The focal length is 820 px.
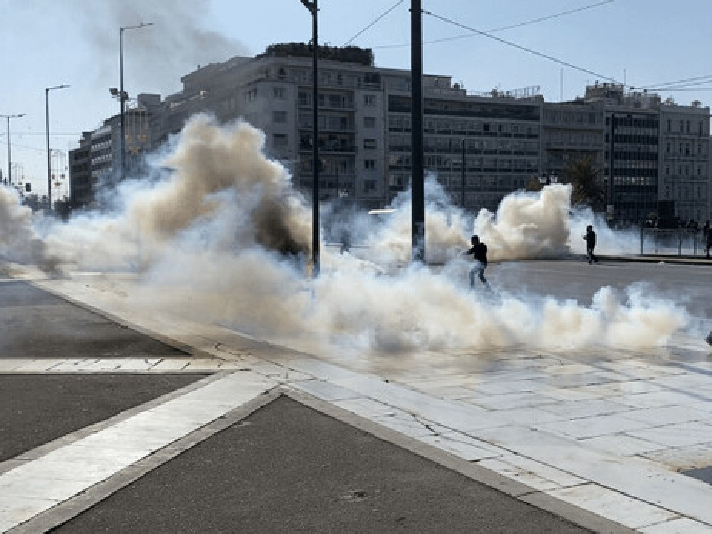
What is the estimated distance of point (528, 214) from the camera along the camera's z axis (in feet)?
133

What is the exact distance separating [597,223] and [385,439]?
146ft

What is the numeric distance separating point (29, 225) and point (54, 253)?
5.92 m

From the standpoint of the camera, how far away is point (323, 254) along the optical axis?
63.2 feet

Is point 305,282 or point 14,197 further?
point 14,197

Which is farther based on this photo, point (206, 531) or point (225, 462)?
point (225, 462)

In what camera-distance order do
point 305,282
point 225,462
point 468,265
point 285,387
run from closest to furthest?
point 225,462, point 285,387, point 305,282, point 468,265

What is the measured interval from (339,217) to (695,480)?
51.5 meters

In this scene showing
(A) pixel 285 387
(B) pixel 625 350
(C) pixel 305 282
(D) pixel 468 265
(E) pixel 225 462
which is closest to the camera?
(E) pixel 225 462

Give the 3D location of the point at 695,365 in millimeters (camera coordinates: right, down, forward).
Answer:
(4205, 1218, 9977)

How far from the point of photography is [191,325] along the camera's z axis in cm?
1469

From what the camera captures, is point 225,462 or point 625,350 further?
point 625,350

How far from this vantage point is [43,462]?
6362mm

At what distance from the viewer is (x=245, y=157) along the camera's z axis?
17.0 metres

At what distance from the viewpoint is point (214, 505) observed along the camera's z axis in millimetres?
5291

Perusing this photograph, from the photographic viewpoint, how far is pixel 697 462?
20.1 feet

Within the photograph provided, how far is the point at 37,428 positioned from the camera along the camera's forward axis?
743 cm

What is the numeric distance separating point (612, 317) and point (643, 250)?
3129 cm

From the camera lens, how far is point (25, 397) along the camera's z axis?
28.8 feet

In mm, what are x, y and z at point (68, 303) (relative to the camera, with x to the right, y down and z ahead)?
(-6469, 831, 18673)

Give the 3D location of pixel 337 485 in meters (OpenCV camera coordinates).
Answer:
(-0.13, 1.51, 5.66)

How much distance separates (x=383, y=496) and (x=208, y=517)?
1146mm

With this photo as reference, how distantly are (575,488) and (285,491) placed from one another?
1975 millimetres
